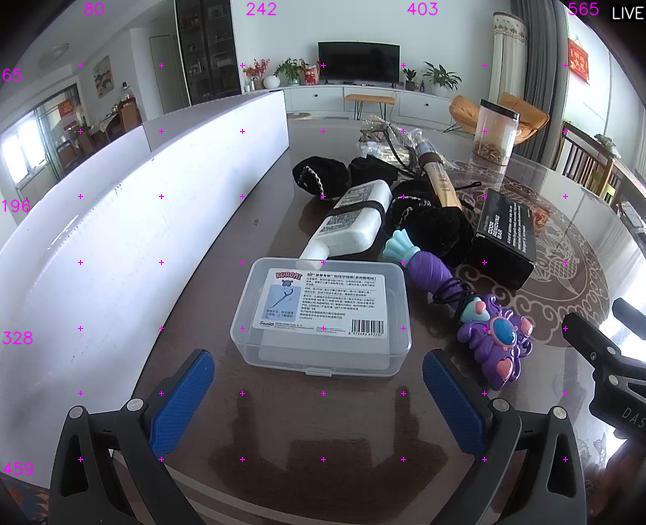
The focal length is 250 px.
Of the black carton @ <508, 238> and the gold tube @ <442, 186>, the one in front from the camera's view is the black carton.
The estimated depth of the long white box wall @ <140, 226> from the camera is 13.1 centimeters.
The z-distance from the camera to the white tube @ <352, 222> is 18.4 centimeters.
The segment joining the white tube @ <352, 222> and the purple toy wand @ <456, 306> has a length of 9.8 centimeters.
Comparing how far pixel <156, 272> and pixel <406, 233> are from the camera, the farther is pixel <406, 233>.
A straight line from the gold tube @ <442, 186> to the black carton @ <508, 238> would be 9.1 centimeters long.
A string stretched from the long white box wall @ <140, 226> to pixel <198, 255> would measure 7.3 centimeters.
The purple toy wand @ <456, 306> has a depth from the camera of 15.0 centimeters.
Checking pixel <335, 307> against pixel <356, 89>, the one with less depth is pixel <335, 307>.
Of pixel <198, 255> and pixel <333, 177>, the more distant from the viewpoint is pixel <333, 177>.
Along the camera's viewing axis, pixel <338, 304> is 13.3 centimeters out.
